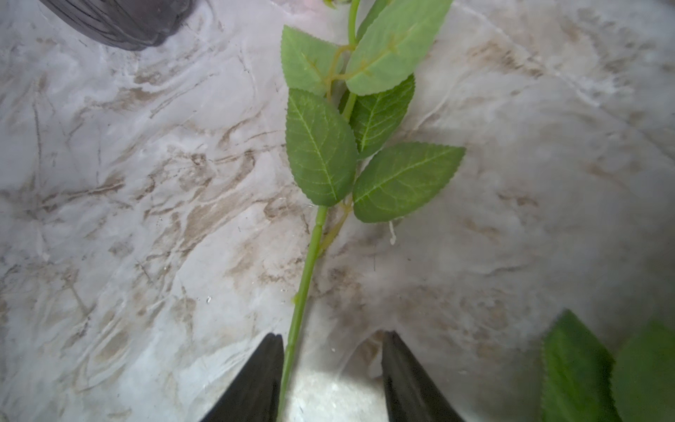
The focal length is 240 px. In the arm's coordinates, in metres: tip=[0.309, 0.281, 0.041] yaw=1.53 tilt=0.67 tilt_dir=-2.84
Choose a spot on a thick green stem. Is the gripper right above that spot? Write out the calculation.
Thick green stem: pixel (313, 252)
Going straight down, the gripper lands at: (346, 326)
Gap right in the picture ~ -0.016 m
Gap up in the picture ~ 0.034 m
Picture right, in the arm's axes = (cos(yaw), sin(yaw)) = (cos(1.53), sin(1.53)) = (0.041, 0.999)
Picture up, in the arm's axes = (-sin(yaw), cos(yaw)) = (-0.999, 0.041)
Move = gap right * picture right + gap up * picture up = -0.016 * (0.041, 0.999) + 0.034 * (-0.999, 0.041) = (-0.035, -0.015) m
Goal = tip + move = (0.309, 0.281) + (-0.035, -0.015) = (0.274, 0.266) m
Distance to move = sqrt((-0.035)**2 + (-0.015)**2) = 0.038 m
Lined up (within 0.02 m)? 0.038 >= 0.02, so no
